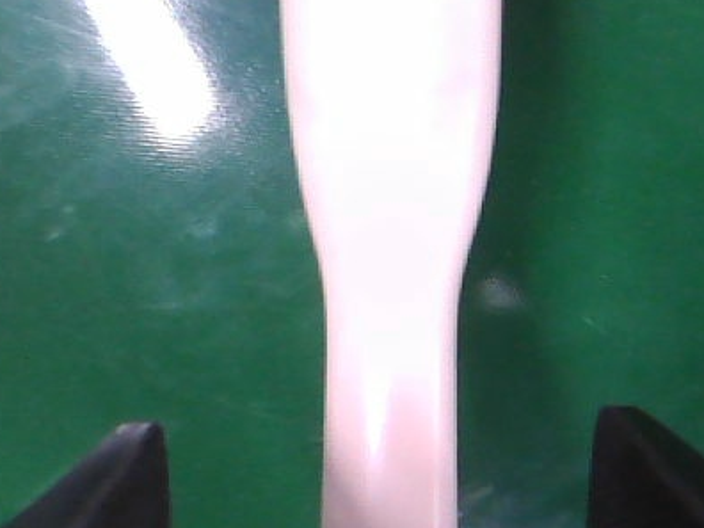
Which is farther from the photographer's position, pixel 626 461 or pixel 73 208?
pixel 73 208

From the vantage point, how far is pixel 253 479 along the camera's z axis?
0.23m

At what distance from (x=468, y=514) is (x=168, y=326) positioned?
0.09 metres

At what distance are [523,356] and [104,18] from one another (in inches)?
5.14

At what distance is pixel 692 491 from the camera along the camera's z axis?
9.4cm

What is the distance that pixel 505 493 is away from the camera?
225 mm

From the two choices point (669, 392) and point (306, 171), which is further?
point (669, 392)

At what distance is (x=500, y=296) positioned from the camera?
21.5cm

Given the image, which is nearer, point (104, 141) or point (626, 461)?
point (626, 461)

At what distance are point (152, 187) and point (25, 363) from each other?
0.06 metres

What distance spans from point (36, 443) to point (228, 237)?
7.6 centimetres

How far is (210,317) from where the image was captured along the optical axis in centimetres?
22.4

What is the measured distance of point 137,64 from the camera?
213 mm

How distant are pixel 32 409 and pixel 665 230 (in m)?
0.17

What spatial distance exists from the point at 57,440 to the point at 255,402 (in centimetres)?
5.4

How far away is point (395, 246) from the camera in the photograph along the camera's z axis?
0.503 feet

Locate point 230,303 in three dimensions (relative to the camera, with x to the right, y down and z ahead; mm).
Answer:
(-30, 10, 223)

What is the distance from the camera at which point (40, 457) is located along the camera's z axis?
0.23m

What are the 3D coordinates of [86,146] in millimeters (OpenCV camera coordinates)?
(-65, -29, 219)

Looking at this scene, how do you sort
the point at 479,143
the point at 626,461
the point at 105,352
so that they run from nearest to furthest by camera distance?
the point at 626,461 → the point at 479,143 → the point at 105,352

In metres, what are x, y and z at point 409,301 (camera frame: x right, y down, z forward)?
(0.010, 0.006, 0.152)

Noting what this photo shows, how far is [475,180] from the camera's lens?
151mm

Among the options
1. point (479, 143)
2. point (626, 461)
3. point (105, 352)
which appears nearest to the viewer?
point (626, 461)
